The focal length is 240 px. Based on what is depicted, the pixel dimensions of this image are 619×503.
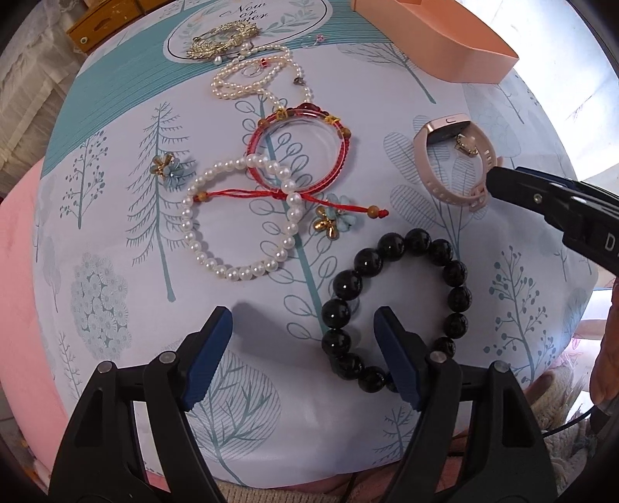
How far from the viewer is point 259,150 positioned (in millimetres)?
141

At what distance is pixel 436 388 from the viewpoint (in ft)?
0.178

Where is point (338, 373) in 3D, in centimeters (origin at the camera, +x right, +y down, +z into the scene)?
(1.9, 6.9, 11.1)

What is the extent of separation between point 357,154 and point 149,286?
0.158m

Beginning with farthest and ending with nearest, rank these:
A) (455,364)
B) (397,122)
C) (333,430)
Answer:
(397,122) → (333,430) → (455,364)

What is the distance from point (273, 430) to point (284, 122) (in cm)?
19.8

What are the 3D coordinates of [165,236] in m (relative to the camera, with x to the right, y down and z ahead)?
(-0.088, -0.004, 0.134)

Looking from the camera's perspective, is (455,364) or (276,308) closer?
(455,364)

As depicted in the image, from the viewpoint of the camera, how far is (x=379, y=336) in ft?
0.333

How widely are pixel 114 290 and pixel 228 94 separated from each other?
169 mm

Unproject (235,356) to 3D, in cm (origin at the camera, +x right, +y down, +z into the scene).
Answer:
(-3.9, 6.6, 12.2)

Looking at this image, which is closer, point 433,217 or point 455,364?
point 455,364

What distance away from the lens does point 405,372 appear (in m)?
0.069

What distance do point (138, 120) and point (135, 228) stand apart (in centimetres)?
10.6

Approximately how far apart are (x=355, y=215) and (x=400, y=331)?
69 mm

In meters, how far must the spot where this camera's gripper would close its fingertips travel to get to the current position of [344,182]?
0.074

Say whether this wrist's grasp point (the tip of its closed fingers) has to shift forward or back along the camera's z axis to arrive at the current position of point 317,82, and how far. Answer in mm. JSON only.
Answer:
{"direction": "forward", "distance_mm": 19}

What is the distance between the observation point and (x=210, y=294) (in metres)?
0.129

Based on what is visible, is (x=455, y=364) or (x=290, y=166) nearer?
(x=455, y=364)

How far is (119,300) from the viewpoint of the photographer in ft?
0.428

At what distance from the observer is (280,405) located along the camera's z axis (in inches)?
4.57

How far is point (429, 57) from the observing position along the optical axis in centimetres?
13.3

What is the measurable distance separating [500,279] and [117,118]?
0.358m

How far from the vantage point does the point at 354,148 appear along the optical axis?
0.139 metres

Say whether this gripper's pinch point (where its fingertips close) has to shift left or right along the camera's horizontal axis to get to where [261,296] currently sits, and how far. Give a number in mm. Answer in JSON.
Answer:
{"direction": "left", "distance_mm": 23}

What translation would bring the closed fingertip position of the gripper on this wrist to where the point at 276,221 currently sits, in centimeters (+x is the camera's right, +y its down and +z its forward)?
(-1.5, -4.7, 0.3)

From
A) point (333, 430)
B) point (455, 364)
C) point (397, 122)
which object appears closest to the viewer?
point (455, 364)
